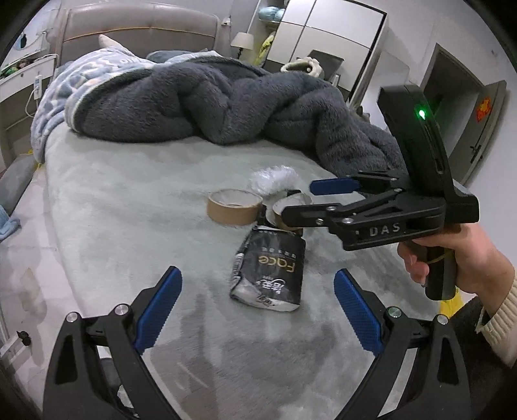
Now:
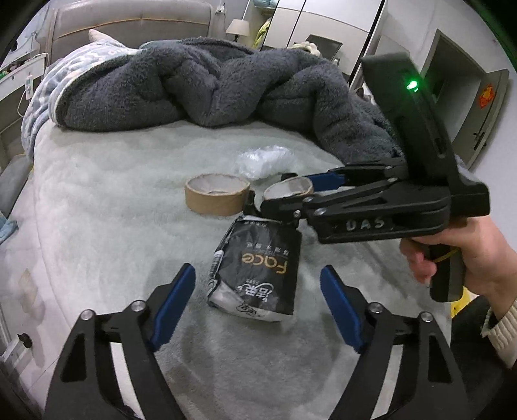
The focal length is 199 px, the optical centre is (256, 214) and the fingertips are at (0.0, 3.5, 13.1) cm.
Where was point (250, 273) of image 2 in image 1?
[266, 271]
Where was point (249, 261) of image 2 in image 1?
[264, 262]
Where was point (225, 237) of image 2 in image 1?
[244, 243]
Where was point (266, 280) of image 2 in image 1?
[279, 277]
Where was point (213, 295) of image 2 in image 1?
[236, 289]
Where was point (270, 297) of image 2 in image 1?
[282, 290]
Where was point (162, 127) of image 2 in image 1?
[177, 141]
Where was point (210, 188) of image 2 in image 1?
[228, 201]
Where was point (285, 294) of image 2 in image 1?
[294, 288]
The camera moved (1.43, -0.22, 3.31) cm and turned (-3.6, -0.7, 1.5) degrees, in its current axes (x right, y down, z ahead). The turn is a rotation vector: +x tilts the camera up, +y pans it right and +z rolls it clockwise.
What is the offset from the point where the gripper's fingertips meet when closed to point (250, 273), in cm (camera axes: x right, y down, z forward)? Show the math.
In image 1: (266, 271)
Lens distortion: small
Without the rotation = (266, 271) rotated by (3.6, 0.7, -1.5) degrees = (270, 257)
Disparity in x = 270 - 250 = 20 px
Pixels from centre = 270 - 256 = 14 px
Depth = (focal length · move right - pixels from centre · move ahead) / disparity = (199 · 1.43 - 14 · 3.31) / 20 = (284.57 - 46.34) / 20 = 238.23 / 20 = 11.9 cm
Right of the camera ≈ -0.4 cm
Down from the camera ≈ 3.7 cm
From the fingertips = (right, down, depth) - fingertips = (-0.4, 3.7, 11.9) - (0.0, 3.5, 13.1) = (-0.4, 0.2, -1.2) cm
Would the fingertips close on that exact spot? yes
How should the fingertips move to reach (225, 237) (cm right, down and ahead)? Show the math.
In image 1: (244, 243)
Lens distortion: small
Without the rotation = (244, 243) rotated by (3.6, 0.7, -1.5) degrees = (247, 231)
Disparity in x = 247 - 225 = 22 px
Pixels from centre = 247 - 256 = -9 px
Depth = (focal length · move right - pixels from centre · move ahead) / disparity = (199 · 1.43 - (-9) · 3.31) / 22 = (284.57 - (-29.79)) / 22 = 314.36 / 22 = 14.3 cm
Right of the camera = (x - centre x) · depth / focal length = (225 - 256) · 14.3 / 199 = -2.2 cm
Down from the camera = (y - centre y) · depth / focal length = (237 - 214) · 14.3 / 199 = 1.7 cm
From the fingertips = (right, down, depth) - fingertips = (-2.2, 1.7, 14.3) - (0.0, 3.5, 13.1) = (-2.2, -1.8, 1.2) cm
Would the fingertips close on that exact spot? no
